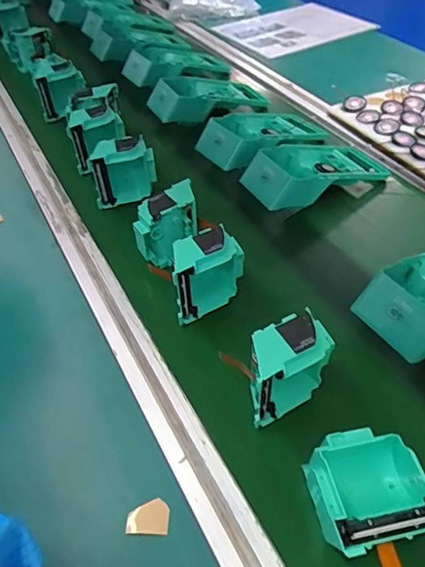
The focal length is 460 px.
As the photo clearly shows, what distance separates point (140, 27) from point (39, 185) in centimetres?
56.8

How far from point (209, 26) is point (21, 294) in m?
0.809

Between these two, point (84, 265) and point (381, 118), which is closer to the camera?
point (84, 265)

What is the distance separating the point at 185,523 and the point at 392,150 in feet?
1.756

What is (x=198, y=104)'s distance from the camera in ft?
2.338

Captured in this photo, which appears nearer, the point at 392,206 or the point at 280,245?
the point at 280,245

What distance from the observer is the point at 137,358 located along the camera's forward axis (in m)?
0.433

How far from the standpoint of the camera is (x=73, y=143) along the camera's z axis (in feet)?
2.021

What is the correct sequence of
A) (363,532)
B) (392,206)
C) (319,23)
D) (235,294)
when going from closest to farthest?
(363,532) < (235,294) < (392,206) < (319,23)

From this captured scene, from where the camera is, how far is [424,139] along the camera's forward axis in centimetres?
63.7

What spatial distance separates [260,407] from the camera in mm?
367

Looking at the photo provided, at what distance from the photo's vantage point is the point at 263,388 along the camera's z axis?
13.81 inches

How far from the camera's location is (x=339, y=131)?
65.8 centimetres

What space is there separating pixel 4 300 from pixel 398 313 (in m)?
0.412

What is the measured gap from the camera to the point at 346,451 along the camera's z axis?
0.336m

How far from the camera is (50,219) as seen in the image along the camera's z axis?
0.568m

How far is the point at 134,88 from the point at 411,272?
1.876 ft

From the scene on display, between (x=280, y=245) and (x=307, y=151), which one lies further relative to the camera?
(x=307, y=151)

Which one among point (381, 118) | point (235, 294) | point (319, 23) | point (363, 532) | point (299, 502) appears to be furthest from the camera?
point (319, 23)

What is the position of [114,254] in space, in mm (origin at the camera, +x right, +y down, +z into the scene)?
(-144, -43, 681)

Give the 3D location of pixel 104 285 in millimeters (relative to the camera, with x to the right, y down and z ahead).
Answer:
(-117, 2, 500)

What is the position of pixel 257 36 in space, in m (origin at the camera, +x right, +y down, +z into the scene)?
(0.095, -0.528, 0.989)

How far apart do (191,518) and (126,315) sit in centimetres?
20.2
